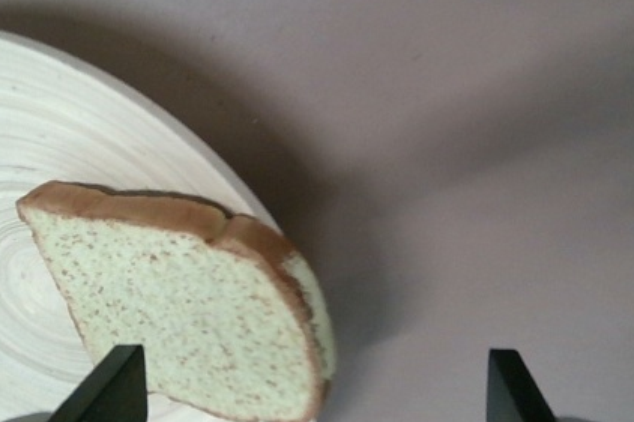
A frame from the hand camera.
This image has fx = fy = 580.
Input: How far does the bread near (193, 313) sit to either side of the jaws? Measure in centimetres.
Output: 6.0 centimetres left
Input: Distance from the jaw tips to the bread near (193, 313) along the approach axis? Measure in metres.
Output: 0.082 metres
